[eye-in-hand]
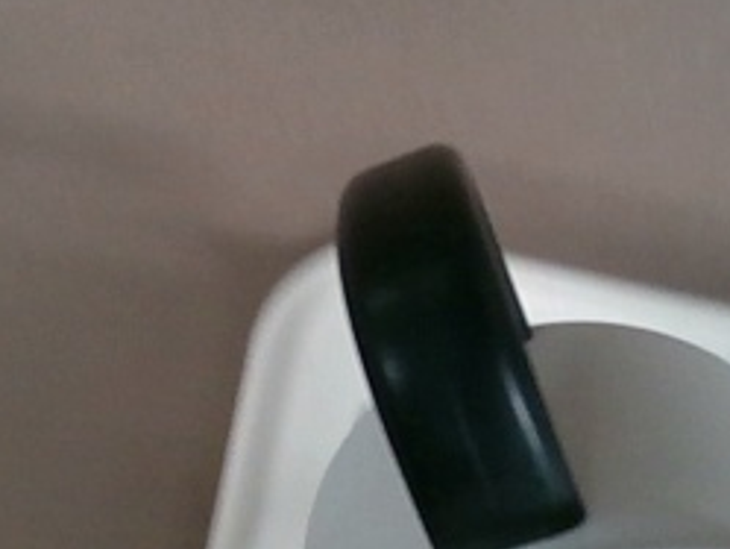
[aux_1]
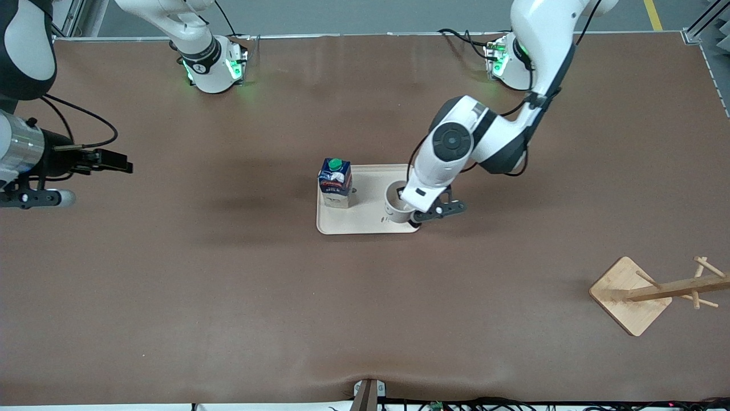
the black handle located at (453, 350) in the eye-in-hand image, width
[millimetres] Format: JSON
{"result_mm": 17}
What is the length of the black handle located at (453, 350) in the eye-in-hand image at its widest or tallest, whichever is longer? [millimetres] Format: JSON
{"result_mm": 43}
